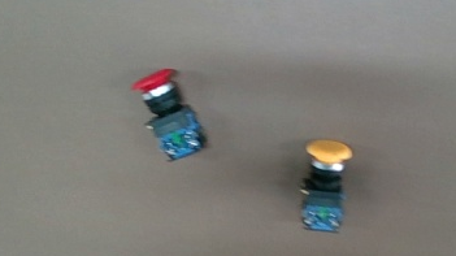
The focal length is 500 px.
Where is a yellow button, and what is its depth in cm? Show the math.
Pixel: (330, 152)
Edges: (307, 151), (351, 151)
Span in pixels = 351 - 307 = 44 px
Actual span ≈ 4.0 cm
Depth = focal length × actual span / span in pixels = 500 × 4.0 / 44 = 45.5 cm
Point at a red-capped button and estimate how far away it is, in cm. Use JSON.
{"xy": [160, 78], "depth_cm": 43.8}
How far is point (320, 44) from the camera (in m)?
0.453
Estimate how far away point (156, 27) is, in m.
0.457
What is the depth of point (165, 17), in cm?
45.4
